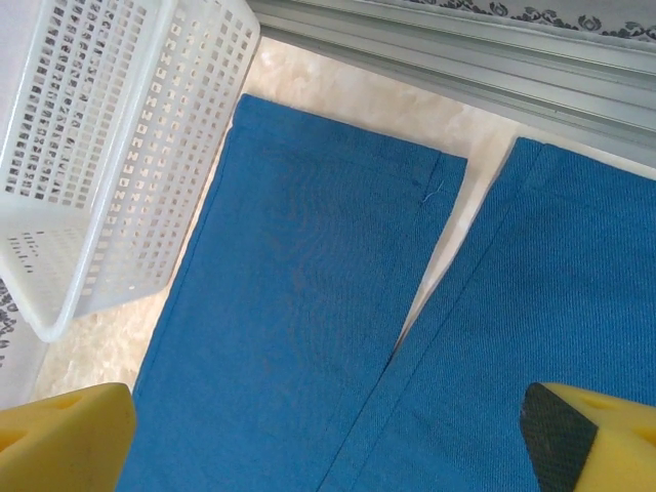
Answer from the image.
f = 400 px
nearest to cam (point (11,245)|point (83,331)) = point (11,245)
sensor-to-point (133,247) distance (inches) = 13.4
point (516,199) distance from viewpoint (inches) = 8.7
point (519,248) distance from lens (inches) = 8.6
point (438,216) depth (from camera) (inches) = 9.7
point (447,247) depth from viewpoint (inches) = 9.6
